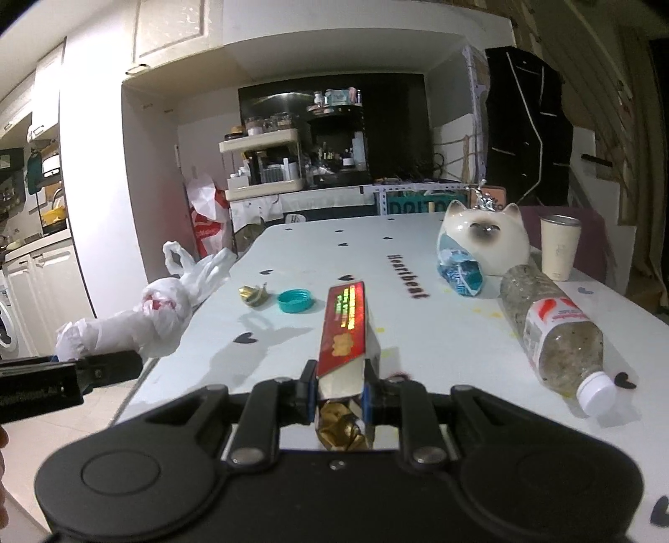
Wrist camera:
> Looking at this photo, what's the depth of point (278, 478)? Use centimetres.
About 5.0 cm from the camera.
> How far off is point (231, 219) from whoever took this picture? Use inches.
Approximately 50.9 in.
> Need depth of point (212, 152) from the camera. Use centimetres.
Depth: 147.1 cm.
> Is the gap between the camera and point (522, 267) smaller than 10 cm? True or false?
False
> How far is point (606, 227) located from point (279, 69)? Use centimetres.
About 183.3 cm, straight-line.
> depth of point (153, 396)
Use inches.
It's roughly 10.5 in from the lens.
